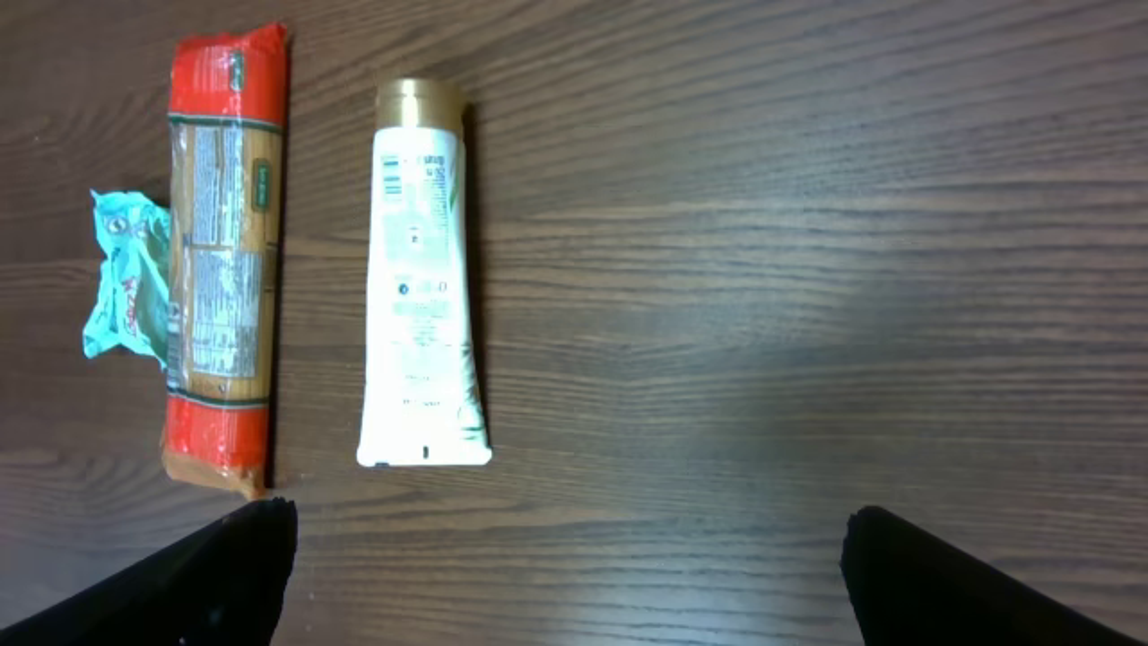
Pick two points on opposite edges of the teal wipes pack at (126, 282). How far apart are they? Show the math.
Physical size ≈ 11.1 cm
Edge pixels: (124, 345), (129, 193)
Apparent size = sqrt((129 - 124)^2 + (345 - 193)^2) = 152 px
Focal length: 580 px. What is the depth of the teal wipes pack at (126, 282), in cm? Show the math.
Distance = focal length * physical size / apparent size = 580 * 11.1 / 152 = 42.4 cm
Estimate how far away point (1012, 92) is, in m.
0.247
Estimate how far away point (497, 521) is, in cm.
34.4
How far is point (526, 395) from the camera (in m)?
0.334
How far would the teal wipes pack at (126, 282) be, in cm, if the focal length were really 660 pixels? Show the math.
Distance = focal length * physical size / apparent size = 660 * 11.1 / 152 = 48.2 cm
